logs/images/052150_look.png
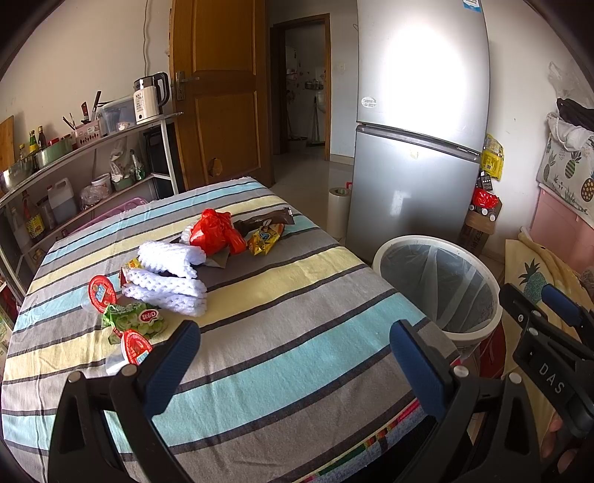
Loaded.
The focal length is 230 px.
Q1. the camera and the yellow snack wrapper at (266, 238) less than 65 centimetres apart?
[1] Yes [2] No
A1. 1

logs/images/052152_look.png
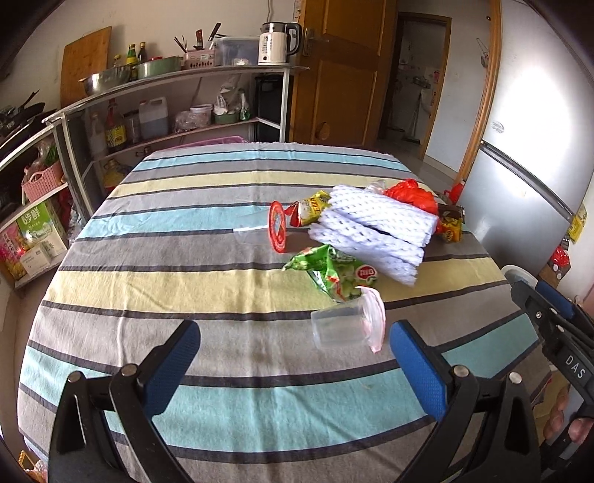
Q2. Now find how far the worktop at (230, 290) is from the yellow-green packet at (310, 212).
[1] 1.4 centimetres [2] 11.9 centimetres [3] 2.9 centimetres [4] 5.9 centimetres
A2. 2

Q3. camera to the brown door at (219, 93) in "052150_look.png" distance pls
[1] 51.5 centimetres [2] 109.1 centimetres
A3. 2

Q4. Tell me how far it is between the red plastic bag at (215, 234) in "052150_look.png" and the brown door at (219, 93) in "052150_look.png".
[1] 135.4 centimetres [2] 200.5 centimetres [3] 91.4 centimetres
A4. 1

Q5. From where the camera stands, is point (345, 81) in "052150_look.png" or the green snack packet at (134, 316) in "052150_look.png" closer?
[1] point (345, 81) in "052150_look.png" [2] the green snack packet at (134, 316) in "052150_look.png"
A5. 2

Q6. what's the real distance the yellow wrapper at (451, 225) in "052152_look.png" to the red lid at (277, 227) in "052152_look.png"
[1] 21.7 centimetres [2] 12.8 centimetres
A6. 1

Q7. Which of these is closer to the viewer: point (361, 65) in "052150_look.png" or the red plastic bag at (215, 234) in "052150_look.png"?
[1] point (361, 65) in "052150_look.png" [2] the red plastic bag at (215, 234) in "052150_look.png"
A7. 2

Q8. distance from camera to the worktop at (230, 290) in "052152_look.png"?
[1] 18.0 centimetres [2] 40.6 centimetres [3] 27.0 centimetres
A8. 1

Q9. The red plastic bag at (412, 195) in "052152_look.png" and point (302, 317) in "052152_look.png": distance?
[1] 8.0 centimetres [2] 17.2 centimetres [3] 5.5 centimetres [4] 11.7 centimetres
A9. 2

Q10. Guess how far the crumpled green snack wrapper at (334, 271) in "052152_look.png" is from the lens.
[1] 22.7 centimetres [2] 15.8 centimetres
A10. 2

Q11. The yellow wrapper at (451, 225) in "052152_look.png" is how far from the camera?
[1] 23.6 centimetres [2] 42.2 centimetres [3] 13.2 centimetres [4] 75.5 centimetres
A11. 1

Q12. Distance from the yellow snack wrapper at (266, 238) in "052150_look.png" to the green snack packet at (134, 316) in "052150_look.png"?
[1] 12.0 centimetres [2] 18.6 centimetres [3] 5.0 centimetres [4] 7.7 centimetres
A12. 2

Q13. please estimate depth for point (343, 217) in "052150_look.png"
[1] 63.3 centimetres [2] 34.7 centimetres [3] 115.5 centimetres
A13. 3

